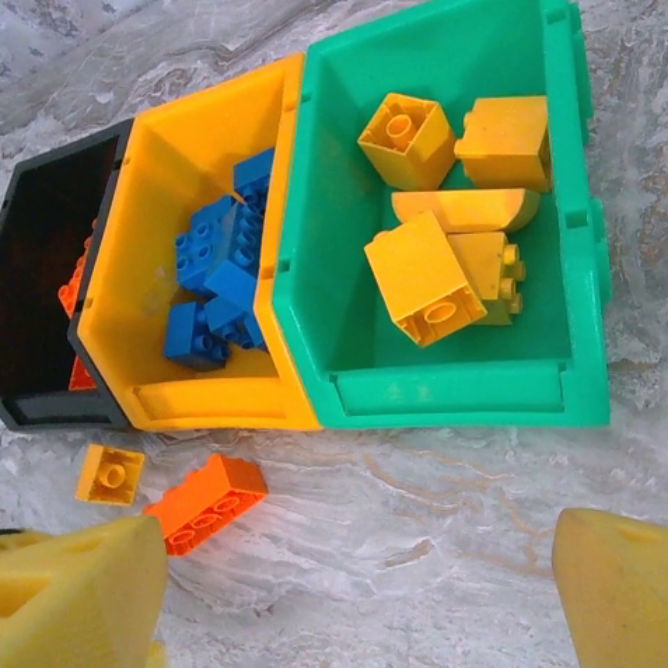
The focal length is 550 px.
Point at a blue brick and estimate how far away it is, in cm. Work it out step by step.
Pixel: (191, 345)
Opposite edges: (196, 303), (196, 370)
Span in pixels = 370 - 303 = 67 px
True span: about 3.9 cm
Distance from the camera = focal length * true span / span in pixels = 550 * 3.9 / 67 = 32.0 cm
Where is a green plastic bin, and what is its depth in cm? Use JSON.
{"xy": [453, 51], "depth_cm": 25.2}
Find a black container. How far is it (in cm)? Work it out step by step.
Pixel: (13, 349)
Opposite edges: (41, 428), (44, 155)
Span in pixels = sqrt((44 - 41)^2 + (428 - 155)^2) = 273 px
True span: about 18.0 cm
Distance from the camera = focal length * true span / span in pixels = 550 * 18.0 / 273 = 36.3 cm
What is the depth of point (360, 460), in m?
0.268
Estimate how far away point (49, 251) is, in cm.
38.3
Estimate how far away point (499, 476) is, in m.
0.235
